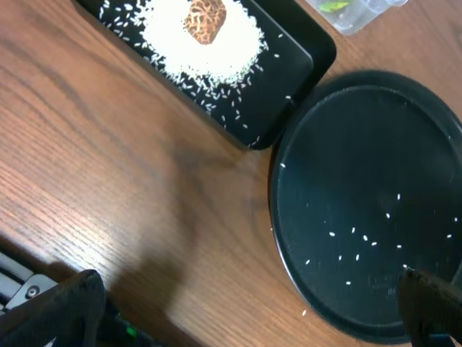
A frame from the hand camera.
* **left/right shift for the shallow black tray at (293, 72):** Right by 54 millimeters.
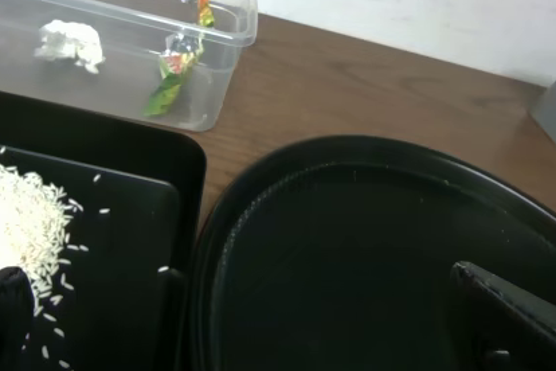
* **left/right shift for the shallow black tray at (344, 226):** Right by 81 millimeters.
